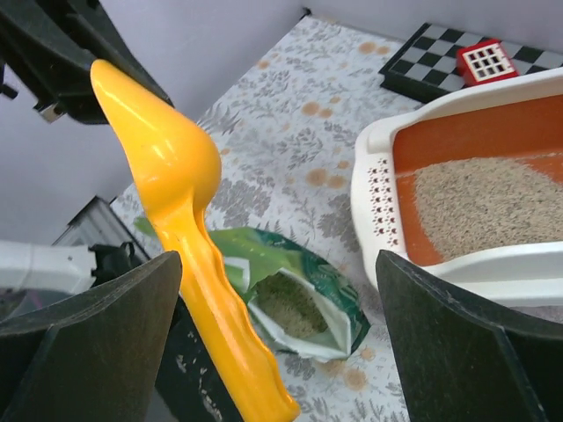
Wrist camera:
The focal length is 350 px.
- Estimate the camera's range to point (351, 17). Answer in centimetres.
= 83.4
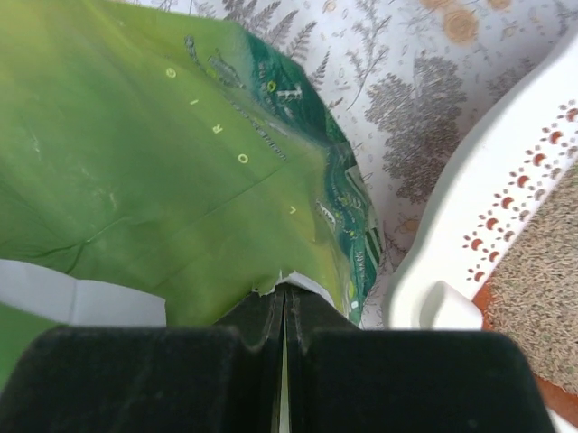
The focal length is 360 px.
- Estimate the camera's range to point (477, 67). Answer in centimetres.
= 31.4
